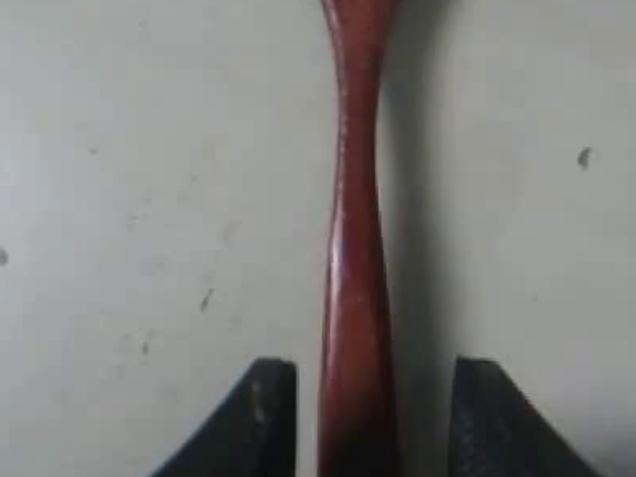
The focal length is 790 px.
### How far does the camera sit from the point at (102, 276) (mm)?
159mm

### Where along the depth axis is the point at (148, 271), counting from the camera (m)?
0.158m

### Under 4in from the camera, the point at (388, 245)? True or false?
False

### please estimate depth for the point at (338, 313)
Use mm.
143mm

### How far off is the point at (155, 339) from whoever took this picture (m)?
0.155m

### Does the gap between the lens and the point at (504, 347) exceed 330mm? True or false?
False

